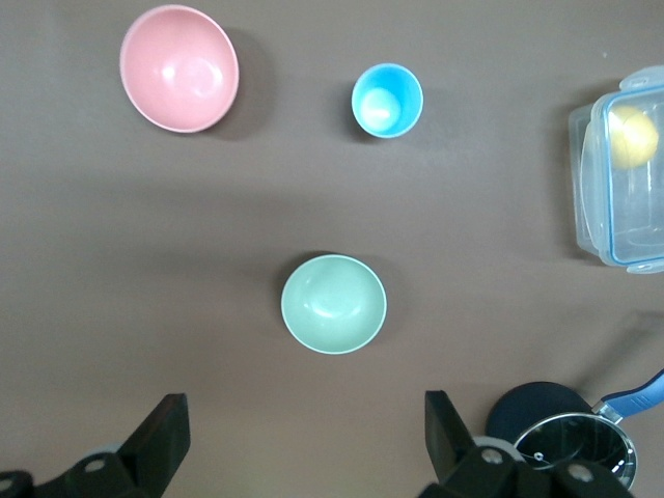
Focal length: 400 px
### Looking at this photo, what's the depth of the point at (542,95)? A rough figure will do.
50 cm

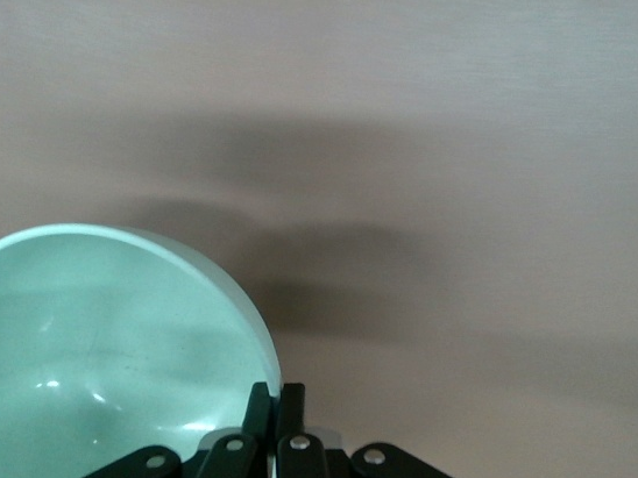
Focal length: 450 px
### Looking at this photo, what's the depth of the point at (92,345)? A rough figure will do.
19 cm

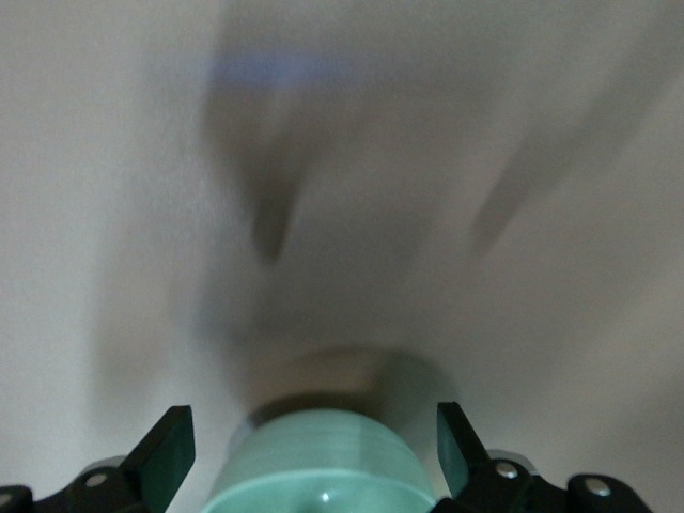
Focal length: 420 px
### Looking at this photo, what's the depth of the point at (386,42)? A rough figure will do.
14 cm

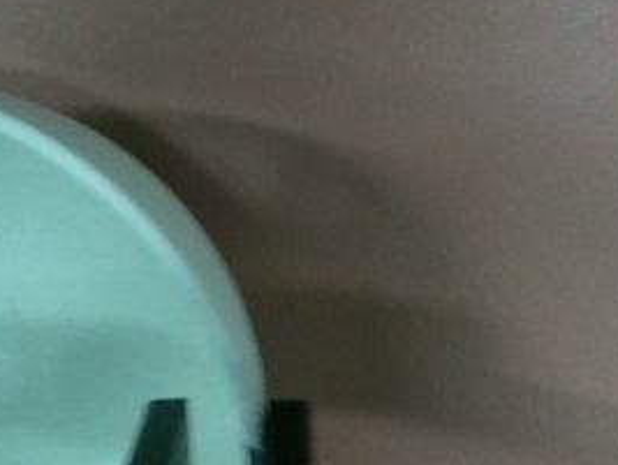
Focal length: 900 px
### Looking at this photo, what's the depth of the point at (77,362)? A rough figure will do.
20 cm

